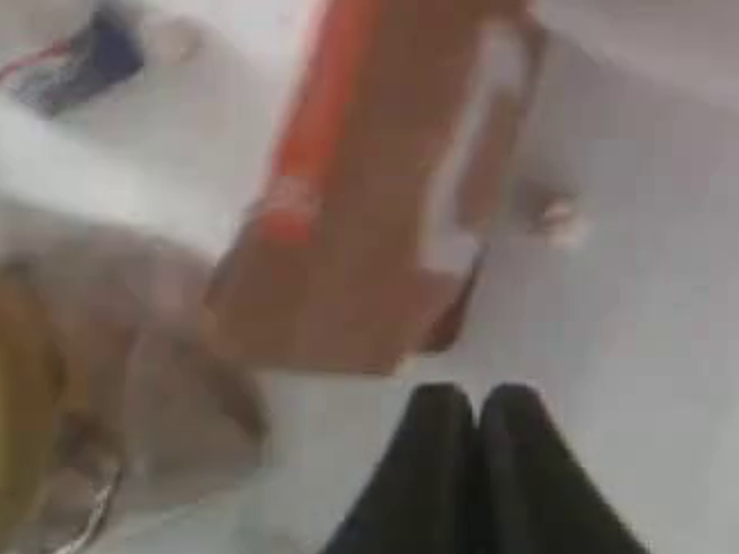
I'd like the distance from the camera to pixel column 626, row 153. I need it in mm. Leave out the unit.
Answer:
381
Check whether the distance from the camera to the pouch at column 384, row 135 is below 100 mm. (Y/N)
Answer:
N.
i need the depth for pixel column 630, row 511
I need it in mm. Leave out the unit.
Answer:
369
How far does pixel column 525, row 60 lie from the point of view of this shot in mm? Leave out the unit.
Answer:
307
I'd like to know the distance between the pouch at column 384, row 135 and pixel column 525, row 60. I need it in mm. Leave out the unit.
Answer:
91
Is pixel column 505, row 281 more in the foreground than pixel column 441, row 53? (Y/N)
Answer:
N.
